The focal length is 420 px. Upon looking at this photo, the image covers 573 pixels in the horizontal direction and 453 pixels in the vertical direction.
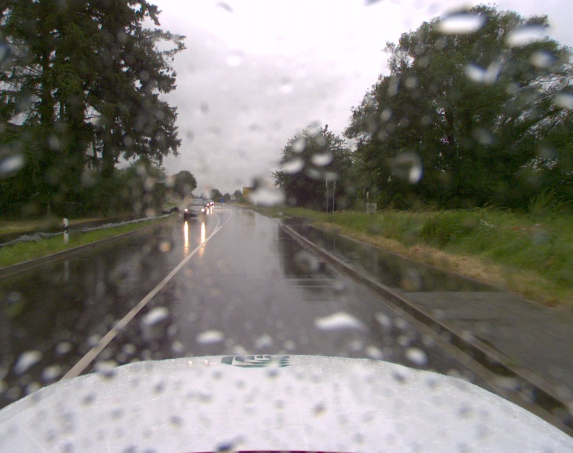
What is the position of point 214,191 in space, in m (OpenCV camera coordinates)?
(-10.06, -4.87, 56.71)

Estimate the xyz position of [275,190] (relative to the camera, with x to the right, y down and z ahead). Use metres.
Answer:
(-2.04, -5.84, 66.55)

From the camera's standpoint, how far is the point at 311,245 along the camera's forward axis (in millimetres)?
14540

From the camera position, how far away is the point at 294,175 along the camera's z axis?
213 ft

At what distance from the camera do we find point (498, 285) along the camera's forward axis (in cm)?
727

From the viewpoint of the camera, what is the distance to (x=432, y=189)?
3606 cm

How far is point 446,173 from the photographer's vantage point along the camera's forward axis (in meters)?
42.6

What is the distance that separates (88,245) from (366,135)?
33.1 meters

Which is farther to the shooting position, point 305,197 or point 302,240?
point 305,197

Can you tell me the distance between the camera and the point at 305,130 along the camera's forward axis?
69.8 metres

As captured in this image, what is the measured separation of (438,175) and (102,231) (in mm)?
28457

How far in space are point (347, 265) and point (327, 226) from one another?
1350cm

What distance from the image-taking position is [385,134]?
3964 cm

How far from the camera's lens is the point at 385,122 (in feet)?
120

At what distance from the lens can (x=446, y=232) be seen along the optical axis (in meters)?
11.8

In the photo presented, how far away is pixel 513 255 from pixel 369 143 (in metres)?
35.0

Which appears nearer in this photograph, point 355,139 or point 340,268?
point 340,268

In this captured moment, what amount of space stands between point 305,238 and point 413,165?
69.9 ft

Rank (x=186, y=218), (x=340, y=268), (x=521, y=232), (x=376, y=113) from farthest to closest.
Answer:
1. (x=376, y=113)
2. (x=186, y=218)
3. (x=340, y=268)
4. (x=521, y=232)

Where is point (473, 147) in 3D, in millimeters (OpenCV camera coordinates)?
(15929, -6841, 37461)

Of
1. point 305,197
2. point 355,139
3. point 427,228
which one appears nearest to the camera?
point 427,228

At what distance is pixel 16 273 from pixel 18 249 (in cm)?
153

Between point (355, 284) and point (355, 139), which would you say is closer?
point (355, 284)
